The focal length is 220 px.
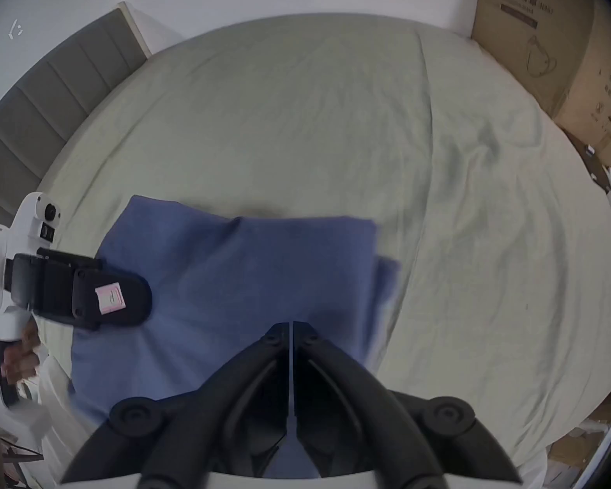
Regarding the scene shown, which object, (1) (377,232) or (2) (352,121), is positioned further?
(2) (352,121)

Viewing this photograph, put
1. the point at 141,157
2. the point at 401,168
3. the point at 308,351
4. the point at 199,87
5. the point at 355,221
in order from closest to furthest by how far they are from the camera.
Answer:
the point at 308,351 → the point at 355,221 → the point at 401,168 → the point at 141,157 → the point at 199,87

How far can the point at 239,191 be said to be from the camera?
20.5 cm

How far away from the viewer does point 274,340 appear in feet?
0.287

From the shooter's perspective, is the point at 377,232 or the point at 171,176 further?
the point at 171,176

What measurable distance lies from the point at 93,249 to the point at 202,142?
0.205 metres

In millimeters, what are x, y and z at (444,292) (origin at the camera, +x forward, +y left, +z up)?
(153, -110, -39)

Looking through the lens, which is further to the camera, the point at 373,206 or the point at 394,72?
the point at 394,72

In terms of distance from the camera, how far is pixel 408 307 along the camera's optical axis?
5.96 inches

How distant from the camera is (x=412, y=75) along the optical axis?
272 mm

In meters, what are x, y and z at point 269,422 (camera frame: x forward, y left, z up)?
(0.068, 0.012, -0.070)

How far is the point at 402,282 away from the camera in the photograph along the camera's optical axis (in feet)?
0.522

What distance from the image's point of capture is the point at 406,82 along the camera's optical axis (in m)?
0.264

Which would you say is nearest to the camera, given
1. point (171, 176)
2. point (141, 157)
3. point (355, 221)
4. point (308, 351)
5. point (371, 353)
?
point (308, 351)

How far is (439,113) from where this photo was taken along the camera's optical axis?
0.754ft

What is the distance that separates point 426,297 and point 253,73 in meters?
0.415

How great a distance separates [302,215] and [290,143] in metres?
0.093

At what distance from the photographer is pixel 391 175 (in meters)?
0.196

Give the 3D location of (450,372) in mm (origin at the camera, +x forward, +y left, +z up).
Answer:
(129, -113, -99)

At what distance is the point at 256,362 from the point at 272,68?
16.79 inches

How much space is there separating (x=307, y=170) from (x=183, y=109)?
0.882ft

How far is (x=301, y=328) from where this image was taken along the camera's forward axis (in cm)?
9.9

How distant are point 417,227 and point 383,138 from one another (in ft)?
0.361
